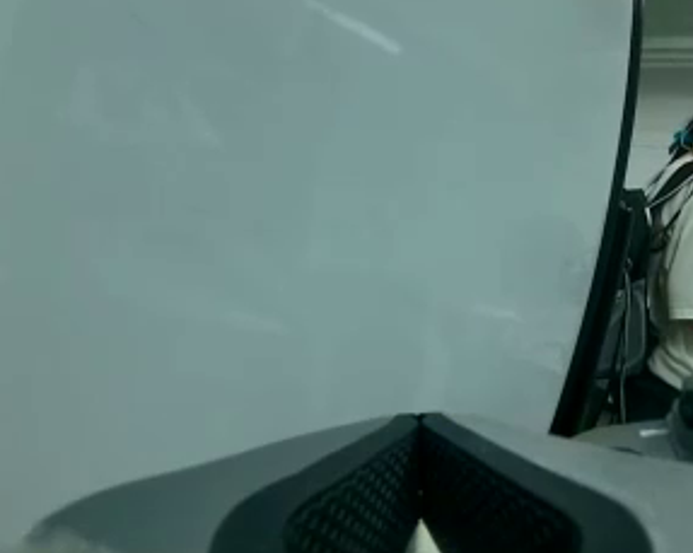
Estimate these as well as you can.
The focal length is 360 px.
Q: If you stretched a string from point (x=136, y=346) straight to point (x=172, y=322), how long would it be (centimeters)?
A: 1.2 cm
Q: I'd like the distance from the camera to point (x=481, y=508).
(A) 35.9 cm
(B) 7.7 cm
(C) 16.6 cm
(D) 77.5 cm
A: (B)
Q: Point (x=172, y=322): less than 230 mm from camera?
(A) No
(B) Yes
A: (B)
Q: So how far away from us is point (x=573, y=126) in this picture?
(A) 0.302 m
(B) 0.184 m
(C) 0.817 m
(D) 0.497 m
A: (B)
